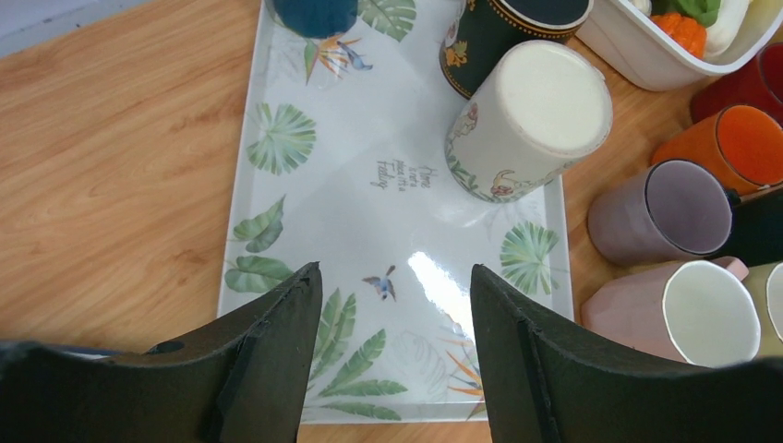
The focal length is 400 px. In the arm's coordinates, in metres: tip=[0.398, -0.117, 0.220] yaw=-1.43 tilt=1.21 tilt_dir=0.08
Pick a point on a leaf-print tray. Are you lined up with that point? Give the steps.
Leaf-print tray: pixel (352, 200)
Spot straight below the gripper: (357, 317)
Error right in the picture ≈ -0.011 m
Error up in the picture ≈ 0.103 m
Picture right, in the arm's axes = (cos(yaw), sin(yaw)) = (cos(-1.43), sin(-1.43)) = (0.140, -0.990)
Picture up, in the arm's axes = (-sin(yaw), cos(yaw)) = (0.990, 0.140)
Move = error right × picture right + error up × picture up = -0.011 × (0.140, -0.990) + 0.103 × (0.990, 0.140) = (0.100, 0.025) m
Goal = tip + move = (0.398, -0.117) + (0.100, 0.025) = (0.498, -0.092) m
Distance to move = √(0.100² + 0.025²) = 0.103 m
Lined up (within 0.02 m)? 0.103 ≥ 0.02, so no
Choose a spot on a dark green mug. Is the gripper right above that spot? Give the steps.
Dark green mug: pixel (496, 23)
Spot straight below the gripper: (357, 317)
Error right in the picture ≈ 0.096 m
Error up in the picture ≈ 0.232 m
Picture right, in the arm's axes = (cos(yaw), sin(yaw)) = (cos(-1.43), sin(-1.43)) = (0.140, -0.990)
Picture up, in the arm's axes = (-sin(yaw), cos(yaw)) = (0.990, 0.140)
Move = error right × picture right + error up × picture up = 0.096 × (0.140, -0.990) + 0.232 × (0.990, 0.140) = (0.243, -0.063) m
Goal = tip + move = (0.398, -0.117) + (0.243, -0.063) = (0.641, -0.180) m
Distance to move = √(0.243² + (-0.063)²) = 0.251 m
Lined up (within 0.02 m)? 0.251 ≥ 0.02, so no
